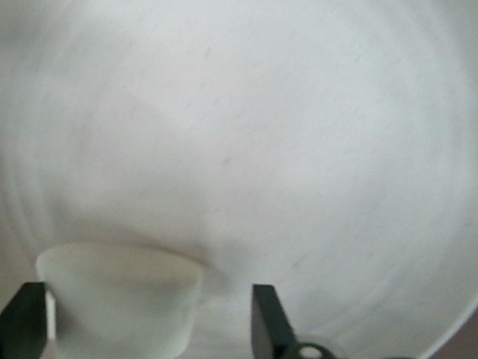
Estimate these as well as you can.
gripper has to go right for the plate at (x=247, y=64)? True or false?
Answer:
true
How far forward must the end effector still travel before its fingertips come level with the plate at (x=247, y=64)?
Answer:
0.007 m
